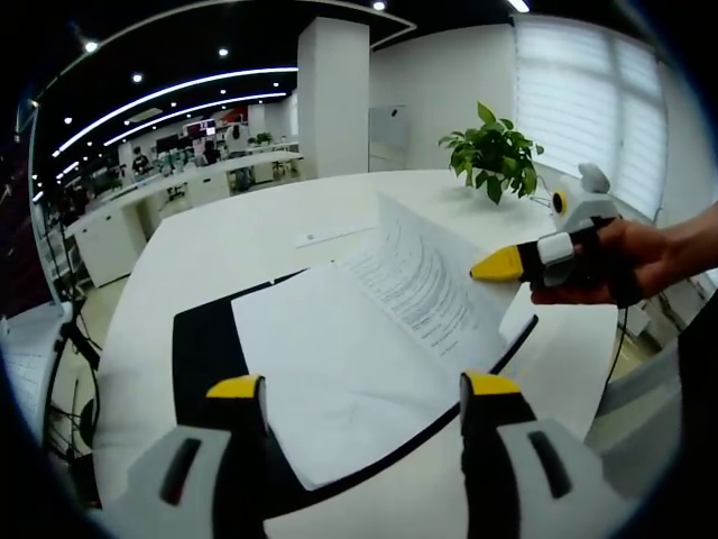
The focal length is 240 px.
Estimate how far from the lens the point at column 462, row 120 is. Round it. 2.16 meters
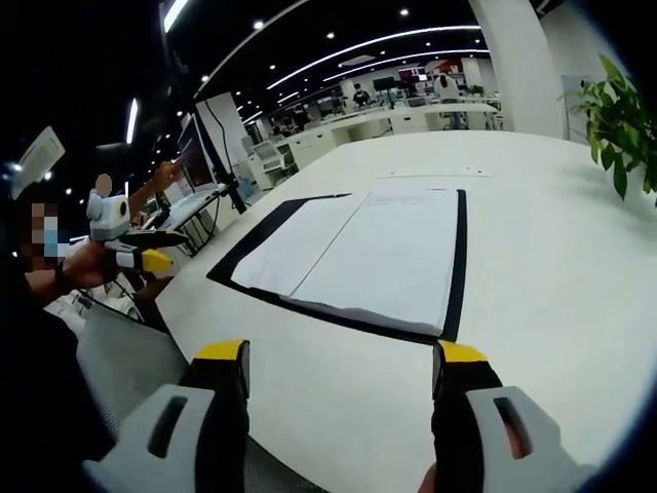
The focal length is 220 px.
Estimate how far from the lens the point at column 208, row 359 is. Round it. 0.11 meters
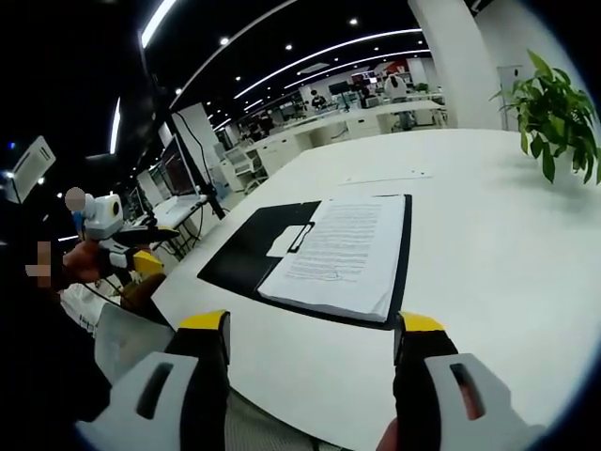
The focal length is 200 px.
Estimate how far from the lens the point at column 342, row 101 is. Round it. 4.84 meters
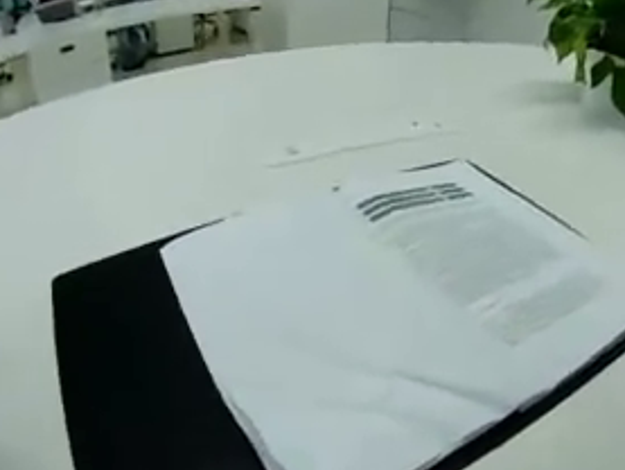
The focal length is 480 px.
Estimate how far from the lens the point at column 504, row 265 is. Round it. 0.39 meters
